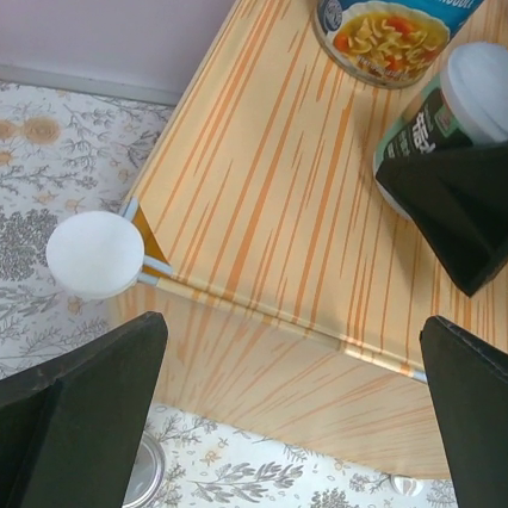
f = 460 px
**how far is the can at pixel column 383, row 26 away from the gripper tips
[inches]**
7.5 inches

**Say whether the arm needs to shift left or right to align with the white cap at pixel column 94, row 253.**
Left

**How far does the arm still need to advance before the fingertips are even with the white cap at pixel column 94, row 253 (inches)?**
1.4 inches

